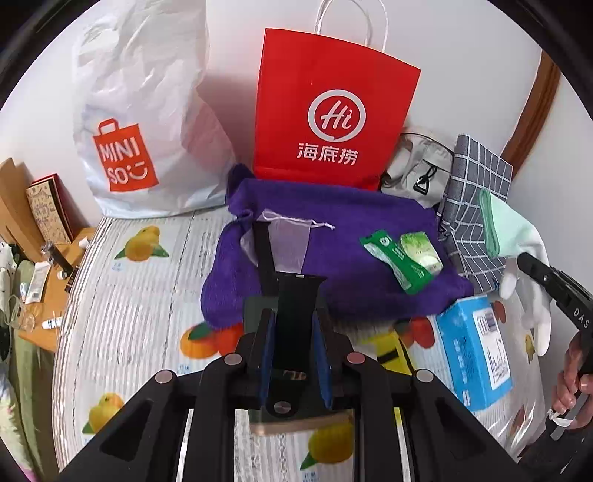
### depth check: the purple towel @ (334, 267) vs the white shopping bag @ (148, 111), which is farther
The purple towel

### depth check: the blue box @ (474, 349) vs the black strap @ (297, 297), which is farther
The blue box

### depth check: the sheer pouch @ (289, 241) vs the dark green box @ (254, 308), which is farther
The sheer pouch

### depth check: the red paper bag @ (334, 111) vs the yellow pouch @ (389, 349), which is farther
The red paper bag

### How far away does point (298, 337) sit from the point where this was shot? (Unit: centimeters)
12.0 cm

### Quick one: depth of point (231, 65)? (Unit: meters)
0.271 m

